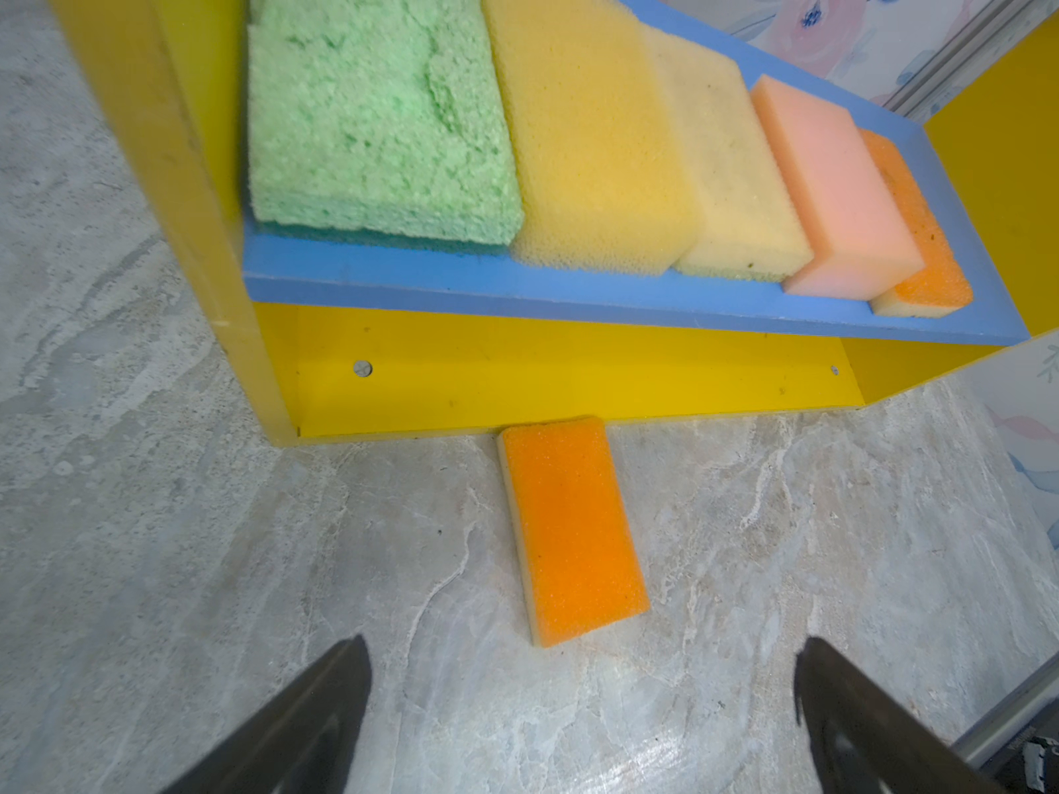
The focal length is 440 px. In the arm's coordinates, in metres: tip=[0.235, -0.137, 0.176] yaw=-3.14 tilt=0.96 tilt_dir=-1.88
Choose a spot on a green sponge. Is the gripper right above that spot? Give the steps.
Green sponge: pixel (377, 128)
Going straight down, the gripper lands at: (446, 644)
Offset right in the image ≈ -0.061 m
Offset up in the image ≈ 0.126 m
Image right, in the arm's axes = (cos(yaw), sin(yaw)) = (cos(-3.14), sin(-3.14)) = (-1.000, -0.002)
Image up, in the arm's axes = (-sin(yaw), cos(yaw)) = (0.002, -1.000)
Move = offset right · image right + offset up · image up = -0.061 · (-1.000, -0.002) + 0.126 · (0.002, -1.000) = (0.061, -0.126) m
New position = tip + move = (0.235, -0.137) + (0.061, -0.126) = (0.296, -0.263) m
Length of the move = √(0.061² + (-0.126)²) = 0.140 m
Lined up (within 0.02 m)? 0.140 ≥ 0.02, so no
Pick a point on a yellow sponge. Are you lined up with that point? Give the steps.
Yellow sponge: pixel (752, 243)
Going straight down, the gripper lands at: (446, 644)
Offset right in the image ≈ 0.079 m
Offset up in the image ≈ 0.141 m
Image right, in the arm's axes = (cos(yaw), sin(yaw)) = (cos(-3.14), sin(-3.14)) = (-1.000, -0.002)
Image up, in the arm's axes = (-sin(yaw), cos(yaw)) = (0.002, -1.000)
Move = offset right · image right + offset up · image up = 0.079 · (-1.000, -0.002) + 0.141 · (0.002, -1.000) = (-0.079, -0.141) m
New position = tip + move = (0.235, -0.137) + (-0.079, -0.141) = (0.156, -0.278) m
Length of the move = √((-0.079)² + (-0.141)²) = 0.162 m
Lined up (within 0.02 m)? 0.162 ≥ 0.02, so no
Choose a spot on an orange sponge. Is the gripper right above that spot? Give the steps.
Orange sponge: pixel (933, 293)
Going straight down, the gripper lands at: (446, 644)
Offset right in the image ≈ 0.215 m
Offset up in the image ≈ 0.163 m
Image right, in the arm's axes = (cos(yaw), sin(yaw)) = (cos(-3.14), sin(-3.14)) = (-1.000, -0.002)
Image up, in the arm's axes = (-sin(yaw), cos(yaw)) = (0.002, -1.000)
Move = offset right · image right + offset up · image up = 0.215 · (-1.000, -0.002) + 0.163 · (0.002, -1.000) = (-0.215, -0.163) m
New position = tip + move = (0.235, -0.137) + (-0.215, -0.163) = (0.020, -0.300) m
Length of the move = √((-0.215)² + (-0.163)²) = 0.270 m
Lined up (within 0.02 m)? 0.270 ≥ 0.02, so no
